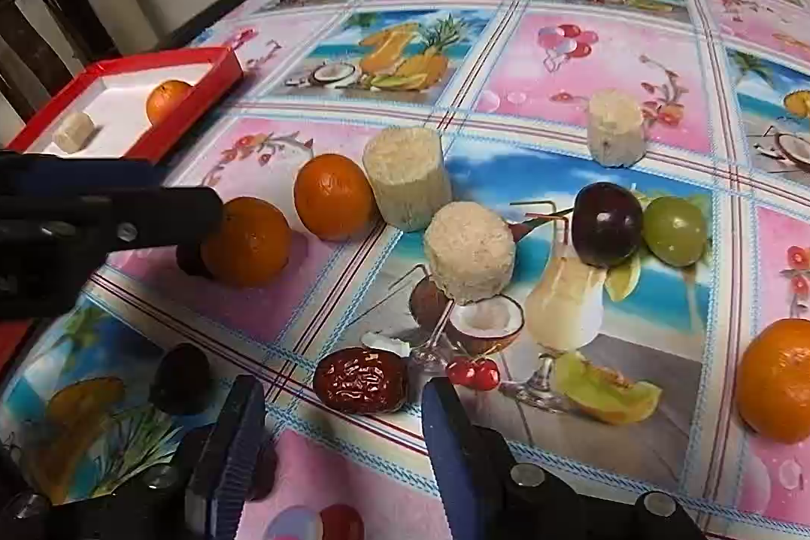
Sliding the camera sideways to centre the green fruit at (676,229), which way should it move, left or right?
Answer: right
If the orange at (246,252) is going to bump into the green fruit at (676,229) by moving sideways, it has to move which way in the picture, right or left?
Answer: right
